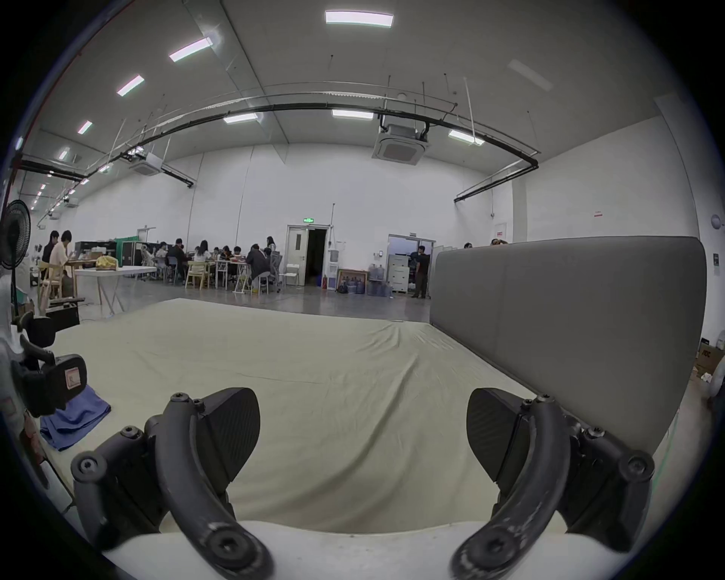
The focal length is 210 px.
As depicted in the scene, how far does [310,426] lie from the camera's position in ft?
1.312

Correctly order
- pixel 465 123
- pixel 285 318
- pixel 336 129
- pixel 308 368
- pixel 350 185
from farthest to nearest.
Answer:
pixel 350 185 > pixel 336 129 > pixel 465 123 > pixel 285 318 > pixel 308 368

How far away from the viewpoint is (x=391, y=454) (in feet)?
1.105

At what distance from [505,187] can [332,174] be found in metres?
6.579

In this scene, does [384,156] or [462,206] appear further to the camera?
[462,206]

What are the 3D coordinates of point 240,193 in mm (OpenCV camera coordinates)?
(-4513, -3589, 6585)

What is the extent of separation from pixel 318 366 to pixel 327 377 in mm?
78

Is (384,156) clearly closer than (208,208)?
Yes

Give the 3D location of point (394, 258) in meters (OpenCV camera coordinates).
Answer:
(1.108, -1.117, 7.424)

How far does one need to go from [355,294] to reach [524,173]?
597.3cm

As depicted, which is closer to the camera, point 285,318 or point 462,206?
point 285,318

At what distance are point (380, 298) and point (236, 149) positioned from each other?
314.54 inches

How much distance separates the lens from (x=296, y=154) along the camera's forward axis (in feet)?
21.628

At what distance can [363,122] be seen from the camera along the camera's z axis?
17.349ft

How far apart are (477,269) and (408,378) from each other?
24.53 inches

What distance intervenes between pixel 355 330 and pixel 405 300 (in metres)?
5.463

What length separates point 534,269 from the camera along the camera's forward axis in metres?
0.575

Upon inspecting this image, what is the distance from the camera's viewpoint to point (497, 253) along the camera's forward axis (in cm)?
78.7

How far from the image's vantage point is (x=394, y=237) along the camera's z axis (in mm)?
7347

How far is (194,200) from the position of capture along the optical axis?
20.894ft

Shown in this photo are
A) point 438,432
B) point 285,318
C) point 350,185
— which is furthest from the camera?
point 350,185

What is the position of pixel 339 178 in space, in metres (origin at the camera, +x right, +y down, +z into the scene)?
(-0.803, -3.946, 6.866)

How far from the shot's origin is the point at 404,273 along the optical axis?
24.705 feet
